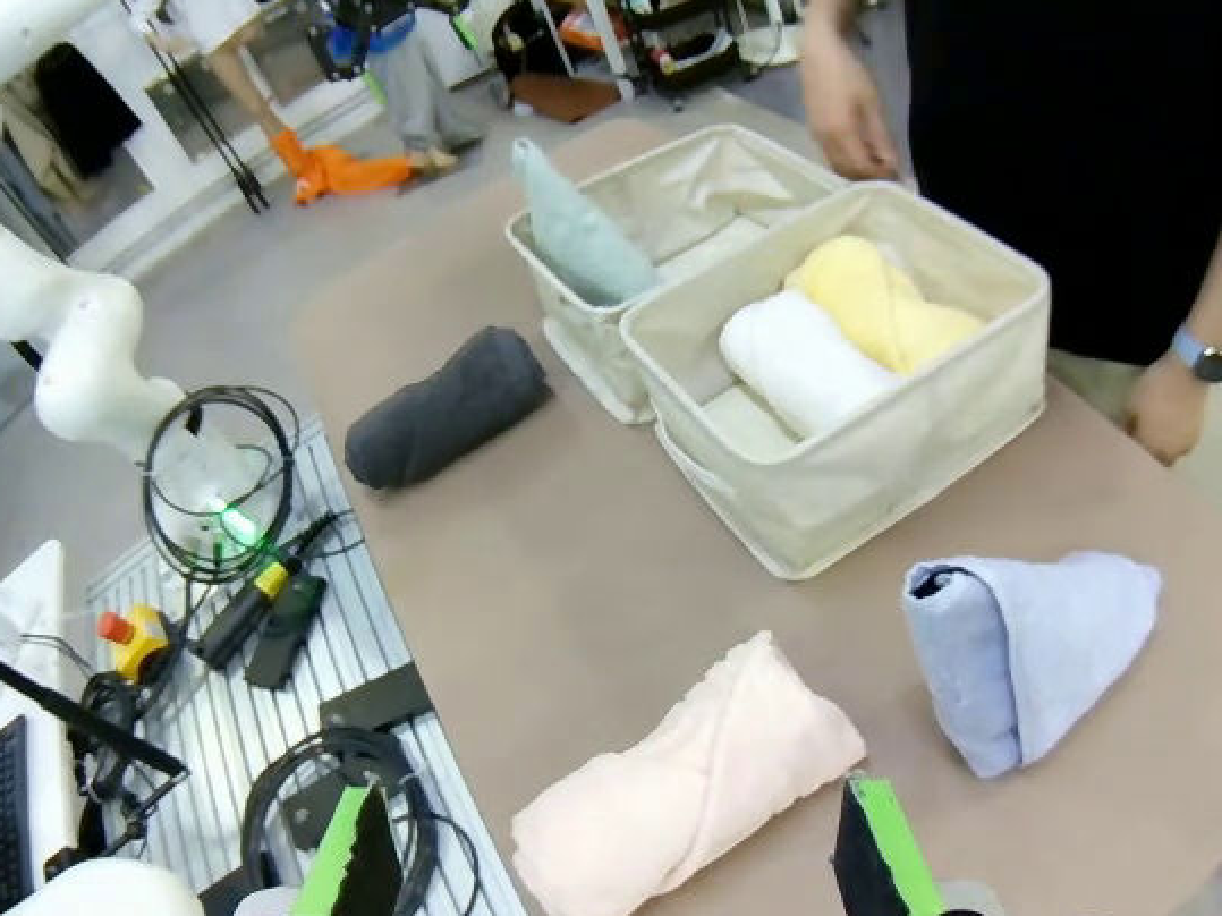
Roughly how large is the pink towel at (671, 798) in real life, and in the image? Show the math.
True size ≈ 20.8 cm
Opposite edges: (539, 899), (812, 693)
Size in the image = sqrt((812 - 539)^2 + (899 - 693)^2) = 342 px
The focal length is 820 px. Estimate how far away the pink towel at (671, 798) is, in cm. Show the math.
Depth = focal length * true size / size in the image = 820 * 20.8 / 342 = 49.9 cm
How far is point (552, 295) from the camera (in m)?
0.757
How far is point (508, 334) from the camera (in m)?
0.768
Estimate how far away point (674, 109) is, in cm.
287.7
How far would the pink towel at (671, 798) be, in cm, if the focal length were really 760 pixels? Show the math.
Depth = focal length * true size / size in the image = 760 * 20.8 / 342 = 46.2 cm
